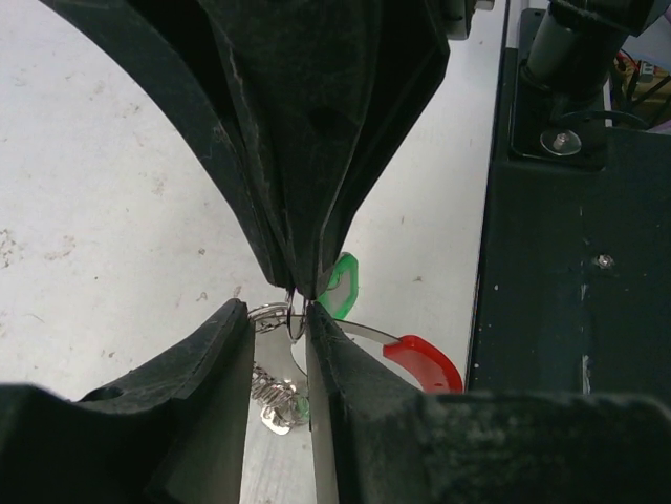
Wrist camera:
<question>So how far away from us is the spot at pixel x=563, y=158 in this picture?</question>
<answer>roughly 14.6 inches</answer>
<question>how far is the spot at pixel x=525, y=194 from the spot at pixel x=563, y=158 in real life</question>
<answer>roughly 1.8 inches</answer>
<question>What's the depth to the spot at pixel x=86, y=309?</question>
<answer>roughly 11.9 inches</answer>
<question>Camera distance of the spot at pixel x=525, y=194?</question>
<answer>roughly 14.1 inches</answer>
<question>Is the spot at pixel x=229, y=228 nearer the camera than the spot at pixel x=655, y=81, or is it the reverse?</question>
<answer>the spot at pixel x=229, y=228</answer>
<question>I'd like the distance from the camera to the spot at pixel x=457, y=223.</question>
<answer>roughly 13.6 inches</answer>
<question>What distance is the spot at pixel x=438, y=329 from the camera at?</question>
<answer>roughly 11.8 inches</answer>
